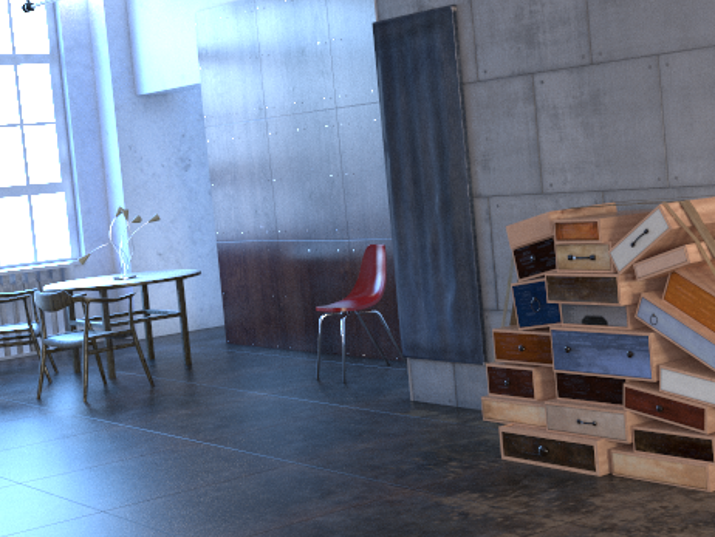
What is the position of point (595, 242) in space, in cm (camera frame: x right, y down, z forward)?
(112, -12, 640)

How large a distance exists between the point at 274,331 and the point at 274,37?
2644 millimetres

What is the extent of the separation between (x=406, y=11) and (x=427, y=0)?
0.77 ft

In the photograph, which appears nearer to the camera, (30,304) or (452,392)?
(452,392)

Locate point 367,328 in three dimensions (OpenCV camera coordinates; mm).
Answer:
(86, 467, 10763)

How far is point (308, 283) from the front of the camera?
12070 mm

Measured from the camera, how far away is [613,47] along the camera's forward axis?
722 cm

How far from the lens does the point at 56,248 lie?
14.6 m

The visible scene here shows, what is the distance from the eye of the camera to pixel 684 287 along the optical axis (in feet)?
20.0

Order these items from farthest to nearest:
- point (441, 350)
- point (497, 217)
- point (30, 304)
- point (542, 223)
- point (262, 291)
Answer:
point (30, 304) → point (262, 291) → point (441, 350) → point (497, 217) → point (542, 223)

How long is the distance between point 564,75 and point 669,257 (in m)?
1.89

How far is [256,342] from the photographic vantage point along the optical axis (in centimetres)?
1297

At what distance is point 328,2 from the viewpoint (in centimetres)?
1129

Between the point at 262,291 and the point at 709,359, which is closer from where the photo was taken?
the point at 709,359

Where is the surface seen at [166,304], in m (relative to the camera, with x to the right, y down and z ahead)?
(-1.96, 0.36, 14.73)

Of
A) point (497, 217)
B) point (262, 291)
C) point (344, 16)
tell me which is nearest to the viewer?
point (497, 217)

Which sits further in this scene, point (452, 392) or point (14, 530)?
point (452, 392)

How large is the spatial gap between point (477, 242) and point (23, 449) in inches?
123

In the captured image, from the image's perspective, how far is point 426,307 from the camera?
29.1 ft

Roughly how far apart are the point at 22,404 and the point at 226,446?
310 cm

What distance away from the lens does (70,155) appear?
578 inches

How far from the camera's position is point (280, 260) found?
1242 cm

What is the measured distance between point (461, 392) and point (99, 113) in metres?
7.24
